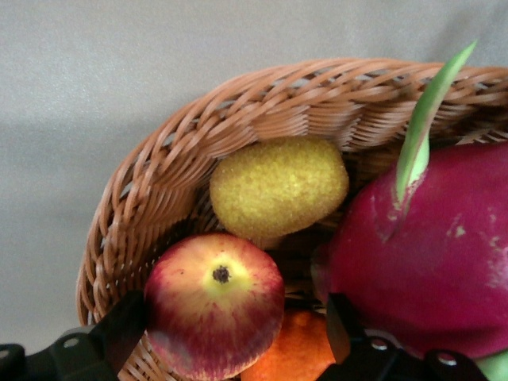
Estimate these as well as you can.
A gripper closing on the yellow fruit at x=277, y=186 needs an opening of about 4.4 centimetres.
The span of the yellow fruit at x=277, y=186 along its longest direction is 6.3 centimetres.
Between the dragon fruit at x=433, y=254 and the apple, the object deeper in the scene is the apple.
